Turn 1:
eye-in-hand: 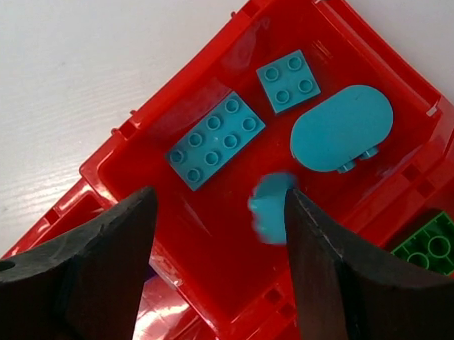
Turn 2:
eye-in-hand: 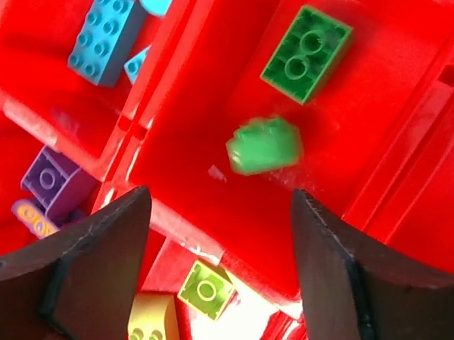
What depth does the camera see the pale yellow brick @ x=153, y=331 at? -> 28 centimeters.
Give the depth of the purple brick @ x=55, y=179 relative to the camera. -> 27 centimeters.
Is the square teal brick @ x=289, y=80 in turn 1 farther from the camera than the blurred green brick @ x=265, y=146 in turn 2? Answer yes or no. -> Yes.
